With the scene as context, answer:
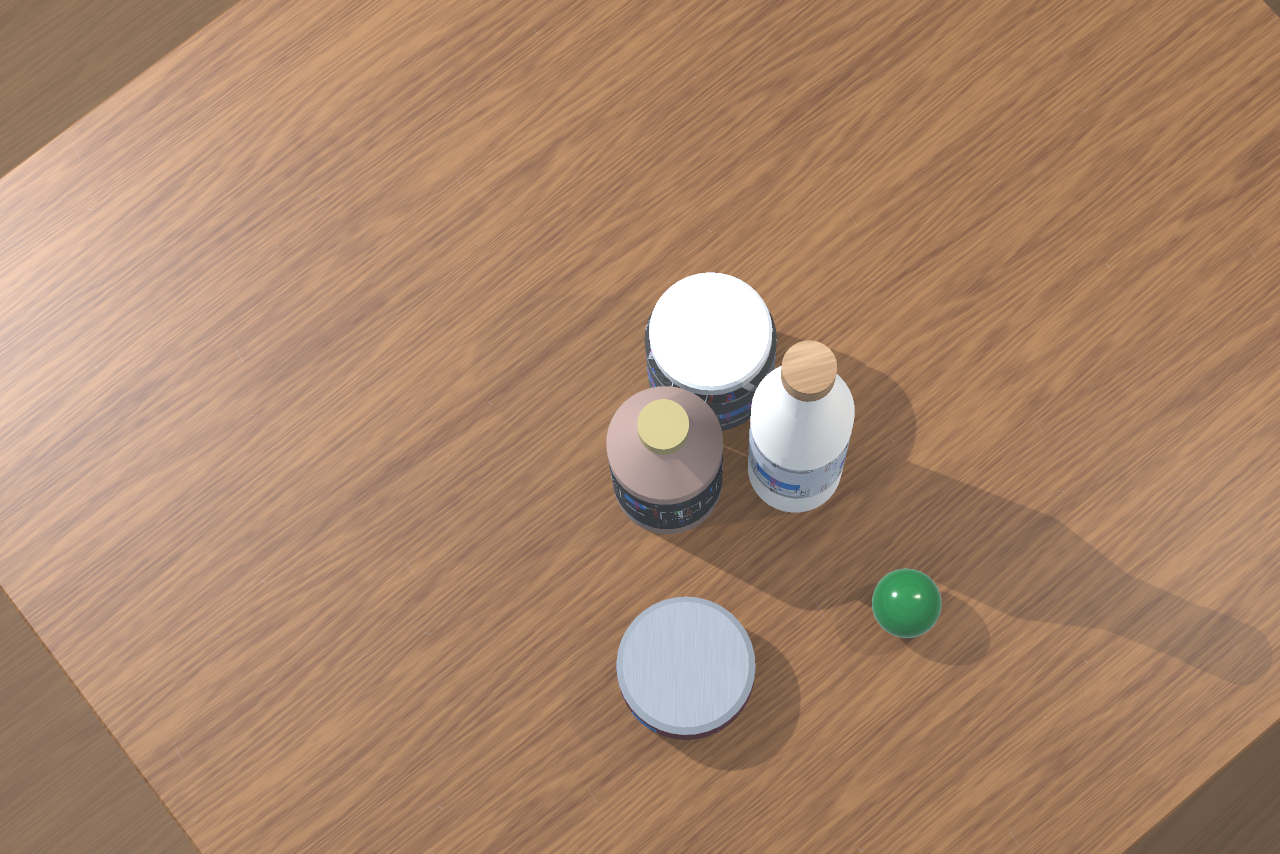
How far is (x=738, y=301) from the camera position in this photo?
1.41m

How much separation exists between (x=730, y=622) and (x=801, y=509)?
93 mm

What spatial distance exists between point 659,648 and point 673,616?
0.071 ft

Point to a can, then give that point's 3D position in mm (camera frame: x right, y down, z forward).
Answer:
(686, 668), at (28, 147, 1417)

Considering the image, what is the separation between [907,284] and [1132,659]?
27.9 cm

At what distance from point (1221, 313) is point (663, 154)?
1.236 ft

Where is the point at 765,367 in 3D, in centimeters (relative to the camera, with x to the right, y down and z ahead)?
(7.6, -3.6, 141.8)

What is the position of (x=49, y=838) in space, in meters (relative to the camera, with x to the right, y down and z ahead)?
(-0.525, 0.366, 2.068)

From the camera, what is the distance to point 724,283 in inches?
55.65

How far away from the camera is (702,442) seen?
1.37 meters

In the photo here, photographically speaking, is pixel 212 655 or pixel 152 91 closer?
pixel 212 655

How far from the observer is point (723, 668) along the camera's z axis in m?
1.42

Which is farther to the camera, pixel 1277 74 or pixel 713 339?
pixel 1277 74

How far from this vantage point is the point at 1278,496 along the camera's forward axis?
4.817 ft

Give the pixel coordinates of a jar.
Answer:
(712,343)

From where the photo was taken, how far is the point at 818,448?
1.33 metres

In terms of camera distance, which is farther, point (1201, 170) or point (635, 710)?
point (1201, 170)

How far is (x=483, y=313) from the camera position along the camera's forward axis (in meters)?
1.51

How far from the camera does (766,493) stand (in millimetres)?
1453
